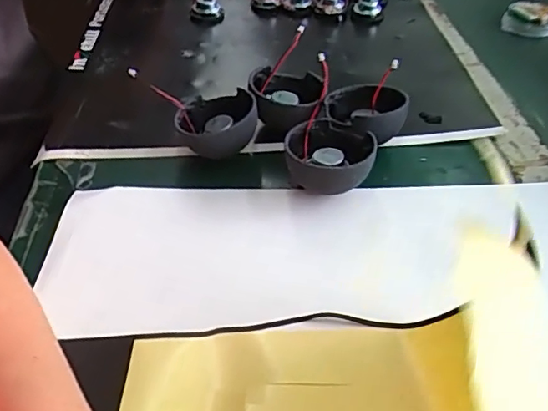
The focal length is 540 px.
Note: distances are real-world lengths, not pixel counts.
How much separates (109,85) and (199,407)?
33.8cm

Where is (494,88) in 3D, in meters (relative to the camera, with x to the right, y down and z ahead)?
(0.204, -0.108, 0.502)

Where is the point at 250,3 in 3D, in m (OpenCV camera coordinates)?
(-0.028, -0.234, 0.628)

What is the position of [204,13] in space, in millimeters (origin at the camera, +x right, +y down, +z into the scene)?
(-78, -215, 607)

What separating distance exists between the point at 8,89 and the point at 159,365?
463mm

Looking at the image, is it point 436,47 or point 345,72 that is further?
point 436,47

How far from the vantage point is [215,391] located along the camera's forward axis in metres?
0.269

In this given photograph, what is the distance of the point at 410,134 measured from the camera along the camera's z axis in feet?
1.428

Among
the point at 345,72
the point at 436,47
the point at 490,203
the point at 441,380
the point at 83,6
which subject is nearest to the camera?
the point at 441,380

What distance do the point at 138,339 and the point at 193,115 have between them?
18.9cm

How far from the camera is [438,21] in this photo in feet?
2.062

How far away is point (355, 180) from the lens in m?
0.366

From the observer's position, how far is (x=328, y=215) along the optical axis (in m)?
0.369

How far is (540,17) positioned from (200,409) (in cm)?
56.0

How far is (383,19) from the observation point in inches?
24.57

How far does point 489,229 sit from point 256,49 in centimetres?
29.9

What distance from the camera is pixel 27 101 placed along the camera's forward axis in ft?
2.081

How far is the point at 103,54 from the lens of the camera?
550 mm

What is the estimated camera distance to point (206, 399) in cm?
26.6

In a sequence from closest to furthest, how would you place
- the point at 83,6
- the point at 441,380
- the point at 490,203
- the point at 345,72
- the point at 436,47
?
the point at 441,380
the point at 490,203
the point at 345,72
the point at 436,47
the point at 83,6

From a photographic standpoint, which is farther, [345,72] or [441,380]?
[345,72]

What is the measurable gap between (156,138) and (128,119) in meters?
0.038

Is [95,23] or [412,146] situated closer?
[412,146]
